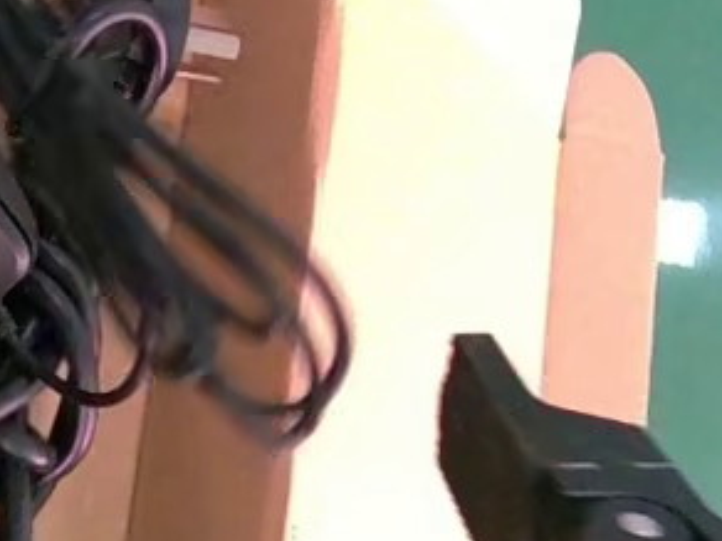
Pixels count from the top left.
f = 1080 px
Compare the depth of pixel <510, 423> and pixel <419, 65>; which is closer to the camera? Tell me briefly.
It's pixel <510, 423>.

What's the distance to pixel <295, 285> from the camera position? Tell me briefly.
I'd say 274 millimeters.

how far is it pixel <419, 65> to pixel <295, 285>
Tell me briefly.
Close to 116 millimeters.

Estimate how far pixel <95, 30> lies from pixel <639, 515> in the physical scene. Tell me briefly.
Roughly 181 millimeters.

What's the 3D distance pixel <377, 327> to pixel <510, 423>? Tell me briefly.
Best guess: 208 millimeters.

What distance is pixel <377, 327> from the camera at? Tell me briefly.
Pixel <377, 327> sits about 347 millimeters away.

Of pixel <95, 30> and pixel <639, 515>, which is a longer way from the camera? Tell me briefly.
That's pixel <95, 30>.

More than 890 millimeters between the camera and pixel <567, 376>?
No

